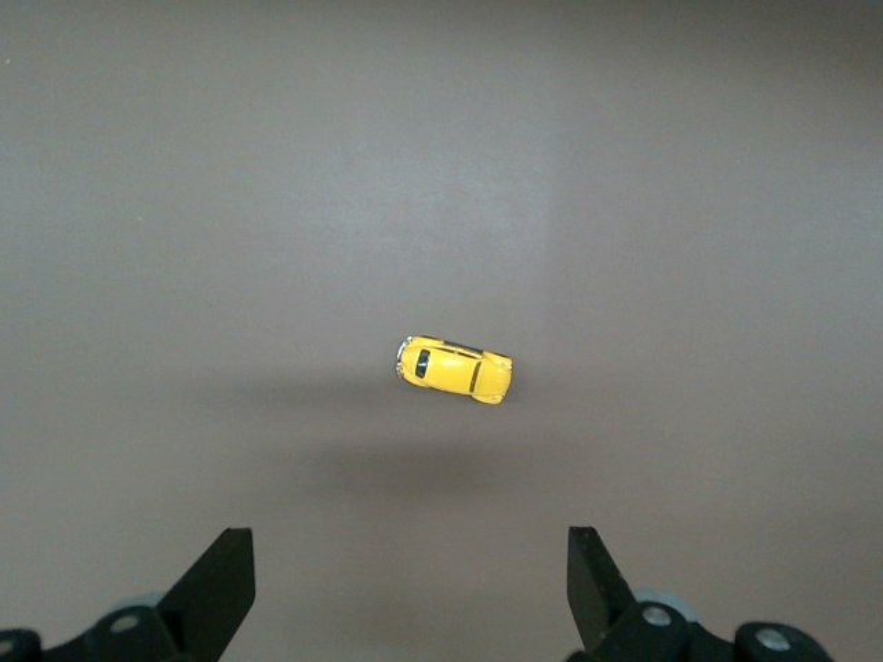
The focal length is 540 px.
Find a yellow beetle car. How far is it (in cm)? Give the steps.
Location: (428, 362)
Edge pixels: (397, 354), (509, 382)
Apparent size = sqrt((509 - 397)^2 + (382 - 354)^2) = 115 px
True size: about 10.8 cm
Depth = focal length * true size / apparent size = 540 * 10.8 / 115 = 50.7 cm
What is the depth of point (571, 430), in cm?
53.4
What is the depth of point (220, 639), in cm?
12.7
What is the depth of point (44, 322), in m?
0.50
